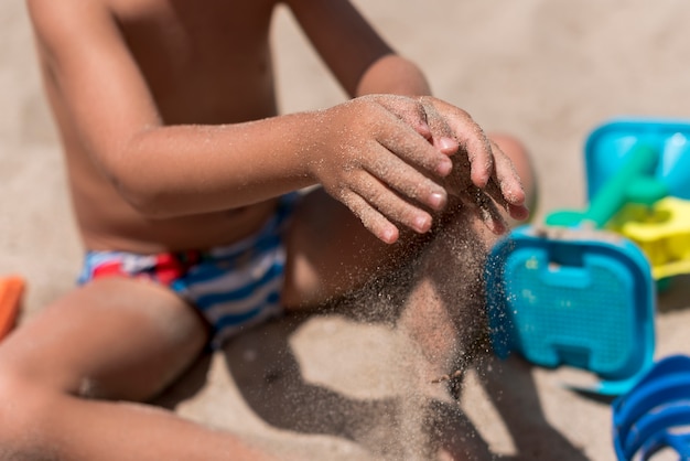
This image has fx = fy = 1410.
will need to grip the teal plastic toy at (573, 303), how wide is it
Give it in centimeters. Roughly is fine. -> 13
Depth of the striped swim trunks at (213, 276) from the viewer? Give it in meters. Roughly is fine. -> 1.32
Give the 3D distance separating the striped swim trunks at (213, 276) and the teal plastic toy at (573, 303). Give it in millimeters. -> 336
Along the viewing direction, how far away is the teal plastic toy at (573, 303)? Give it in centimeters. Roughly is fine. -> 124
